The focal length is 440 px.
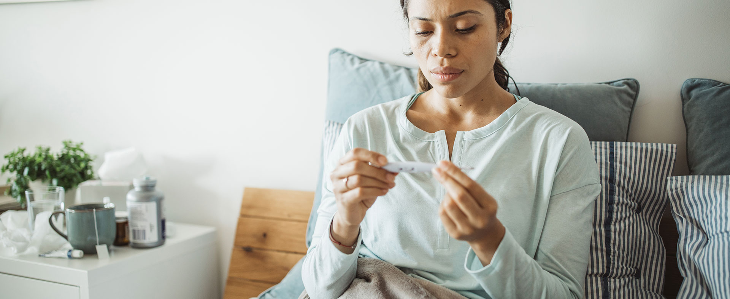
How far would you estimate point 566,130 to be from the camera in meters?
0.87

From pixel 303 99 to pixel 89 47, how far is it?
100 centimetres

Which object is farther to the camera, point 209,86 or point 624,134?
point 209,86

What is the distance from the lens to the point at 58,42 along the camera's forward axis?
1.85 metres

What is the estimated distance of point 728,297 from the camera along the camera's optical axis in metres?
0.84

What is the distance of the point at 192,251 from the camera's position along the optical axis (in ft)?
4.99

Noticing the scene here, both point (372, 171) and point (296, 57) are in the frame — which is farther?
point (296, 57)

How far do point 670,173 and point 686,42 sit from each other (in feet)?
1.23

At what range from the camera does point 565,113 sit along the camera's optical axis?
111cm

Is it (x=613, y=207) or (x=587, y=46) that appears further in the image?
(x=587, y=46)

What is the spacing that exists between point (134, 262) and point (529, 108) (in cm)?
116

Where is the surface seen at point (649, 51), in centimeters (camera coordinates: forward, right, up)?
(119, 77, 26)

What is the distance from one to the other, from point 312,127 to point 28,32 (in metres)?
1.38

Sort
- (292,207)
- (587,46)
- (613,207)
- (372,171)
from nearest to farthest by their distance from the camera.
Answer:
(372,171) → (613,207) → (587,46) → (292,207)

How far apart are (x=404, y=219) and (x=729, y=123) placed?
2.70ft

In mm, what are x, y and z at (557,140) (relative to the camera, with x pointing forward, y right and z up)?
(864, 378, 18)

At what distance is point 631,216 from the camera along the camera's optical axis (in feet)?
3.38

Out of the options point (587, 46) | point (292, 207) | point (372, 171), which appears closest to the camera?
point (372, 171)

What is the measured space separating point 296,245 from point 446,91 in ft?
2.73

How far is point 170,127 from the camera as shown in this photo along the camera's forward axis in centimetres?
172

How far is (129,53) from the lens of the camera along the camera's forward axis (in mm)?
1758

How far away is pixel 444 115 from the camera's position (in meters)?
0.99

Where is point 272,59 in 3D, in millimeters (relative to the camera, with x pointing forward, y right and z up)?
(1550, -327, 314)
